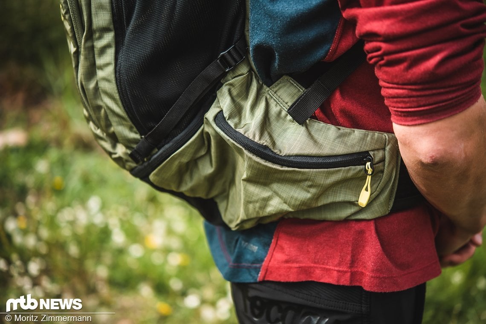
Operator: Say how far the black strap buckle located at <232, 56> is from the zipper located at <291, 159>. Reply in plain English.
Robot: The 3D distance between the black strap buckle located at <232, 56> and the zipper located at <291, 159> comes to 12 cm.
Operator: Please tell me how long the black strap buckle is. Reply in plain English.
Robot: In the real world, the longest dimension of the black strap buckle is about 3 cm.
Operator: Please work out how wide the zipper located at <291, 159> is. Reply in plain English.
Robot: A gripper closing on the zipper located at <291, 159> needs an opening of about 1 cm.
